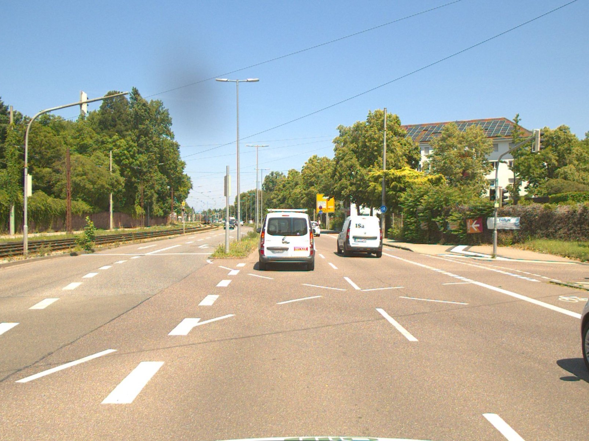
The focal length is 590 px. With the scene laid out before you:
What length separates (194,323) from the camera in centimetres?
877

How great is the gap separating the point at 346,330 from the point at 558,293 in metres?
6.97

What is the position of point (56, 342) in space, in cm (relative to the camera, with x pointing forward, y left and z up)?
(744, 296, -145)

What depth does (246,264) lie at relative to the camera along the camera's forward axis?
20.6m

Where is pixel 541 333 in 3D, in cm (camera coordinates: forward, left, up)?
(826, -344, -151)

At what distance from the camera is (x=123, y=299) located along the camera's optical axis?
37.8ft

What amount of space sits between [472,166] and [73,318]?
248 feet

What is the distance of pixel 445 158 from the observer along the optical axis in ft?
258

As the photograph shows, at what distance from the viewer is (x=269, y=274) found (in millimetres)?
17021

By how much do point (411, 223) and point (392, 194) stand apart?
810 centimetres

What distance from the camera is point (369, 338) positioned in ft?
25.4

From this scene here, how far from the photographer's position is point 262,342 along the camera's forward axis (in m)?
7.43

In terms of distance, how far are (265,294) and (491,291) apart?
5.17 meters

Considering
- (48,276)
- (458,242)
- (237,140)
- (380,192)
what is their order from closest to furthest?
1. (48,276)
2. (237,140)
3. (458,242)
4. (380,192)

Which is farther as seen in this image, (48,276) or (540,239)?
(540,239)

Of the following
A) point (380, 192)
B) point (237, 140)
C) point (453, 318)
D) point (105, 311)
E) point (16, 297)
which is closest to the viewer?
point (453, 318)

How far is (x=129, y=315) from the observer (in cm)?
967

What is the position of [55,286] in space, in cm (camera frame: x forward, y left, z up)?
(1382, 554, -145)

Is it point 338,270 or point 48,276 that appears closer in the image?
point 48,276

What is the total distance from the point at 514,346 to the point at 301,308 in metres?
4.11

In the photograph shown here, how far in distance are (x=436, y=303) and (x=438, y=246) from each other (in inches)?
998

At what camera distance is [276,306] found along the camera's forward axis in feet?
34.8

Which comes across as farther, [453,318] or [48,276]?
[48,276]
